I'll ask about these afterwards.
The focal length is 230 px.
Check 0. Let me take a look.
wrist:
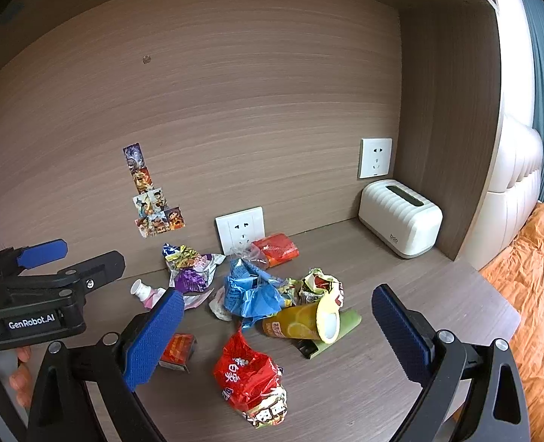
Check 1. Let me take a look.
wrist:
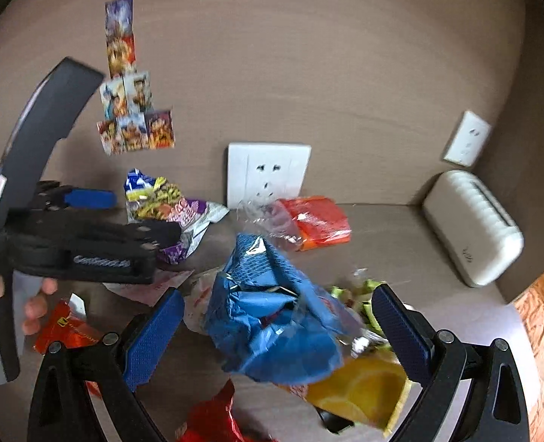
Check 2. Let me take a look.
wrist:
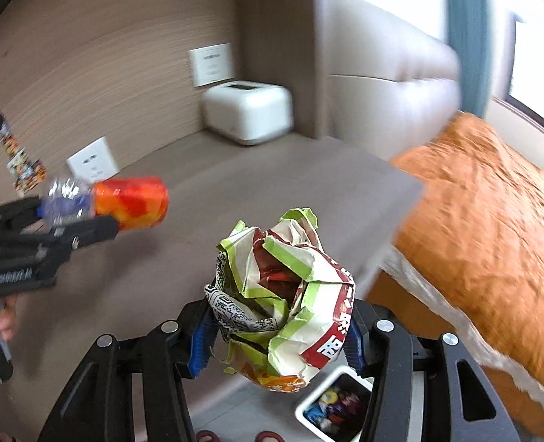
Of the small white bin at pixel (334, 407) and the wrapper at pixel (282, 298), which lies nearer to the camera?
The wrapper.
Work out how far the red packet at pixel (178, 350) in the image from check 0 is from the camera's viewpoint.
245 millimetres.
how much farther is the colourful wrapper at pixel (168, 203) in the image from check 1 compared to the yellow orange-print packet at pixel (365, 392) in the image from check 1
100 millimetres.
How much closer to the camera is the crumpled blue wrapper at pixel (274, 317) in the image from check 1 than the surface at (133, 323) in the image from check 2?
72 millimetres.
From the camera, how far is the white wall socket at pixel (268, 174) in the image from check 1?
247 millimetres.
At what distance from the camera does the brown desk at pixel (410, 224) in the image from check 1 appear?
307 millimetres.
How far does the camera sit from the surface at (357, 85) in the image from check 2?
486 millimetres.
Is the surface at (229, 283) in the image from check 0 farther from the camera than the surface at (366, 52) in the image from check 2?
No.
